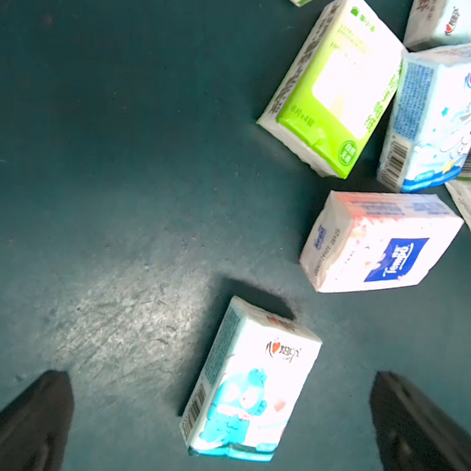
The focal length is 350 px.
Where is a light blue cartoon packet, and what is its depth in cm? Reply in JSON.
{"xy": [264, 350], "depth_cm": 17.6}
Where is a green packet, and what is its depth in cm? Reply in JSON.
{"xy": [332, 97], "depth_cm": 16.8}
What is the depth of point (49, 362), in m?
0.168
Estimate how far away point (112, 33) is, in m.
0.157
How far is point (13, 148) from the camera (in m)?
0.150
